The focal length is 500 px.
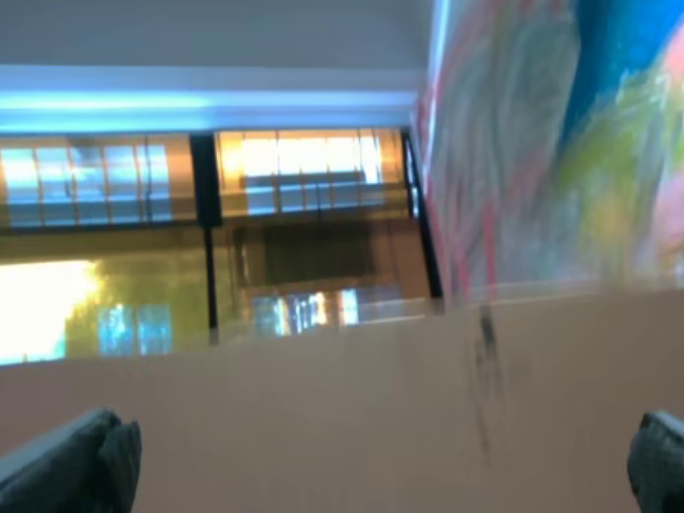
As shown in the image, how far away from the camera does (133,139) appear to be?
3391 mm

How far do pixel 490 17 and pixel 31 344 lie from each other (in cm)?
304.8

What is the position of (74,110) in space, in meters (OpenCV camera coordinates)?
(-1.596, -0.871, 3.030)

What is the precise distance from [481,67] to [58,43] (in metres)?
2.307

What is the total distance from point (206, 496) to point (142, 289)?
2.699 meters

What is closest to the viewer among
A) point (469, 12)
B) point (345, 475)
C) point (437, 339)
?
point (345, 475)

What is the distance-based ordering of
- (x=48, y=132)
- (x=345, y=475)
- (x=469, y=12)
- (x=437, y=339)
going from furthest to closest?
(x=48, y=132) > (x=469, y=12) > (x=437, y=339) > (x=345, y=475)

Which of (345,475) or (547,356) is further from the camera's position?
(547,356)

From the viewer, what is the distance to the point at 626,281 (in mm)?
1365

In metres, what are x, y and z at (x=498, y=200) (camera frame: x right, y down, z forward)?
(0.678, -0.240, 2.114)

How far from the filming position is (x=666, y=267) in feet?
4.001

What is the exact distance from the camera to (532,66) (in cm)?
180.6

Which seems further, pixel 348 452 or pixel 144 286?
pixel 144 286

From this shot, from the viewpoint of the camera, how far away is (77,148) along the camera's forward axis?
3.322m

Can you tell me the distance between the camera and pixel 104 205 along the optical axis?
3265mm

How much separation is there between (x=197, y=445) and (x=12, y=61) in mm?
2887

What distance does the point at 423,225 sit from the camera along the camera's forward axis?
339.0 centimetres

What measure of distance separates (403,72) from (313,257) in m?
1.322

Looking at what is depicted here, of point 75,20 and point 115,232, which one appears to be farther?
point 115,232

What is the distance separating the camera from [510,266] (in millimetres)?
2031

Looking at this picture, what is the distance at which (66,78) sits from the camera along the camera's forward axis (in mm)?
2839

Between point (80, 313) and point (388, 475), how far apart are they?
113.65 inches

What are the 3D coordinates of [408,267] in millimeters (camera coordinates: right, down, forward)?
(454, 78, 3345)
